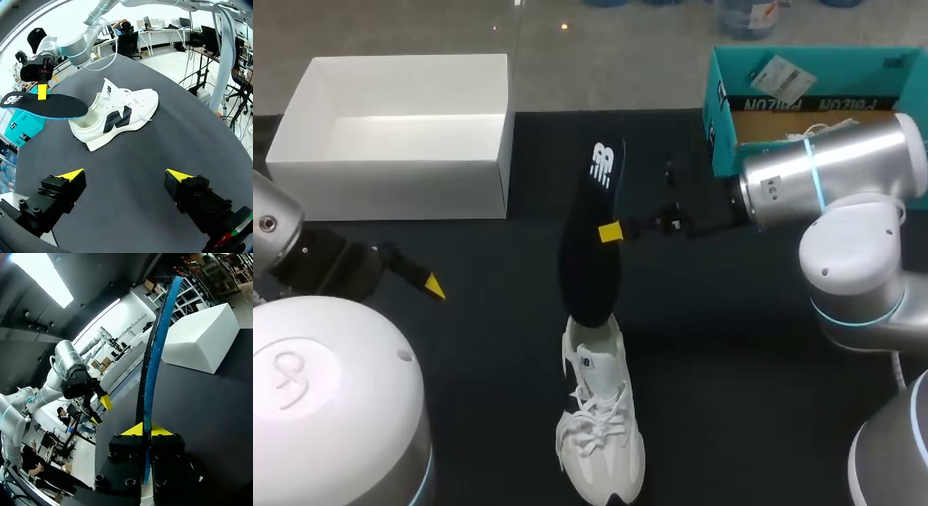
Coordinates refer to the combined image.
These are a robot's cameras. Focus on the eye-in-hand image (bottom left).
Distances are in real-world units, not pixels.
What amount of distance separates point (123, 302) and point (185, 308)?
252.9 centimetres

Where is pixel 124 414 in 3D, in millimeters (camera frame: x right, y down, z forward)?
(-16, 195, 624)

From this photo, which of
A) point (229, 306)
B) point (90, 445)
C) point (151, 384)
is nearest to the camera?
point (151, 384)

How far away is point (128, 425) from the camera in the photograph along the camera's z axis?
0.514 meters

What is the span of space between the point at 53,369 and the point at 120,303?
481.4 cm

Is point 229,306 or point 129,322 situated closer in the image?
point 229,306

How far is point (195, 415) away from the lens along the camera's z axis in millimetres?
270

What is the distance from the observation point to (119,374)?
1.467m

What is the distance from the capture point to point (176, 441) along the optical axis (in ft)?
0.231

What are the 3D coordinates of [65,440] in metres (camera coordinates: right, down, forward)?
(-2.835, 2.587, 4.044)

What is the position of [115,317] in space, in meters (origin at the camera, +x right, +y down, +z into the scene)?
(-0.538, -2.520, 4.198)

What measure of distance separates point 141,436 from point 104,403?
24.6cm

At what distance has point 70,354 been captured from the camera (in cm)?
40.2

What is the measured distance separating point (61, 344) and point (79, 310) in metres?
4.622

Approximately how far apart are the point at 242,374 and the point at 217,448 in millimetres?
222

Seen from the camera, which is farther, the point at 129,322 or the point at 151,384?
the point at 129,322

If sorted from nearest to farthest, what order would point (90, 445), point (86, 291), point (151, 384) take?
point (151, 384)
point (90, 445)
point (86, 291)

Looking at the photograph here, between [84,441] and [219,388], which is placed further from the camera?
[84,441]

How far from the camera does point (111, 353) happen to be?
4090mm

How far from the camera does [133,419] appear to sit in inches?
20.00

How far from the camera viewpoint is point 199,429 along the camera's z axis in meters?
0.232

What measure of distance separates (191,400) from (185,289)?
3.477 metres

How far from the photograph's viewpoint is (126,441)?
75 millimetres
